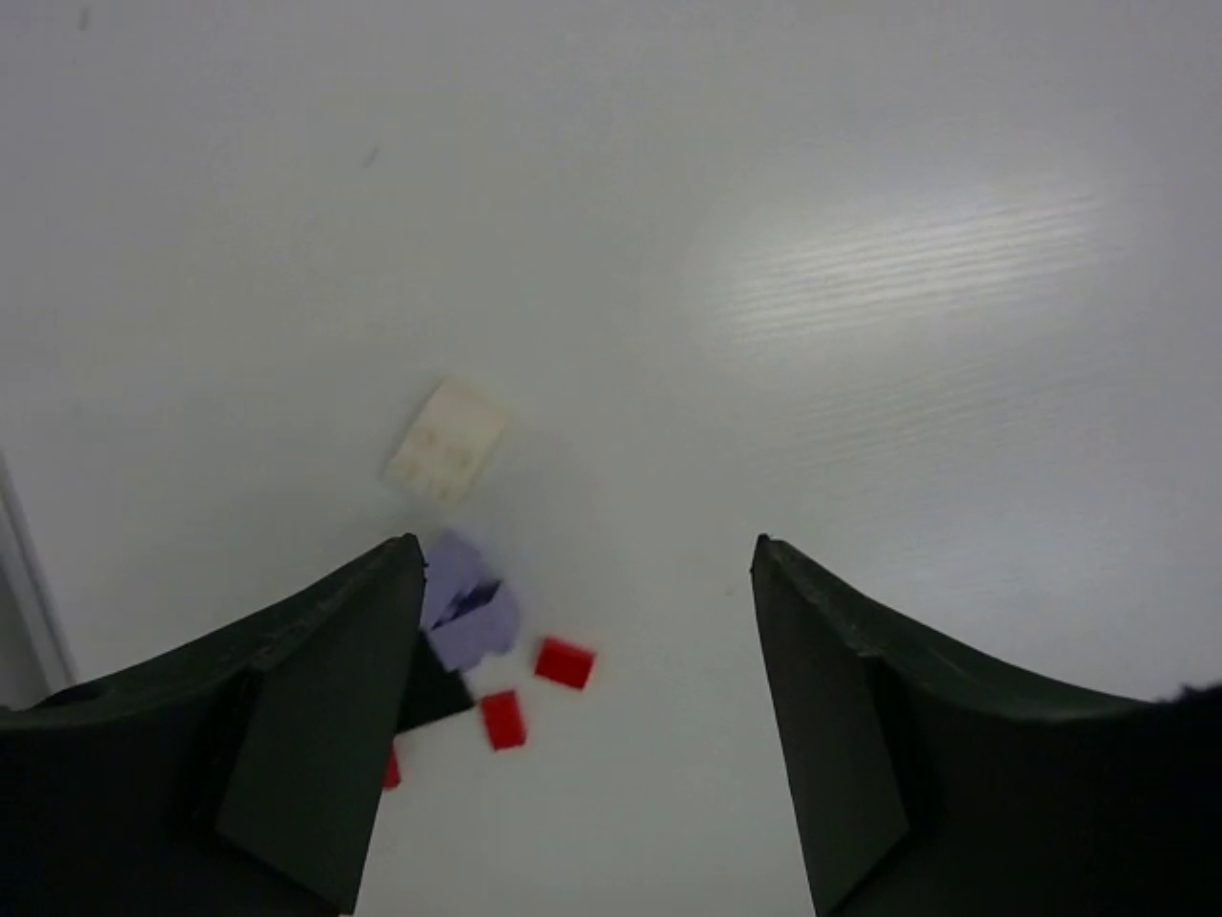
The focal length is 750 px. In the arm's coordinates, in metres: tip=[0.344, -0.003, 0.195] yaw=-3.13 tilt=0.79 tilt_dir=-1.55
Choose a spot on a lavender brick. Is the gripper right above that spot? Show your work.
Lavender brick: pixel (487, 627)
Going straight down, the gripper lands at: (604, 470)
Offset right in the picture ≈ -0.049 m
Offset up in the picture ≈ -0.062 m
Picture right, in the arm's axes = (cos(yaw), sin(yaw)) = (cos(-3.13), sin(-3.13)) = (-1.000, -0.012)
Picture up, in the arm's axes = (-sin(yaw), cos(yaw)) = (0.012, -1.000)
Move = offset right · picture right + offset up · picture up = -0.049 · (-1.000, -0.012) + (-0.062) · (0.012, -1.000) = (0.048, 0.063) m
Goal = tip + move = (0.344, -0.003) + (0.048, 0.063) = (0.392, 0.060) m
Distance to move = √(0.048² + 0.063²) = 0.079 m
Lined up (within 0.02 m)? 0.079 ≥ 0.02, so no
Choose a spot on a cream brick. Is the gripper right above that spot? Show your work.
Cream brick: pixel (443, 440)
Going straight down, the gripper lands at: (604, 470)
Offset right in the picture ≈ -0.068 m
Offset up in the picture ≈ 0.015 m
Picture right, in the arm's axes = (cos(yaw), sin(yaw)) = (cos(-3.13), sin(-3.13)) = (-1.000, -0.012)
Picture up, in the arm's axes = (-sin(yaw), cos(yaw)) = (0.012, -1.000)
Move = offset right · picture right + offset up · picture up = -0.068 · (-1.000, -0.012) + 0.015 · (0.012, -1.000) = (0.068, -0.014) m
Goal = tip + move = (0.344, -0.003) + (0.068, -0.014) = (0.412, -0.017) m
Distance to move = √(0.068² + (-0.014)²) = 0.069 m
Lined up (within 0.02 m)? 0.069 ≥ 0.02, so no
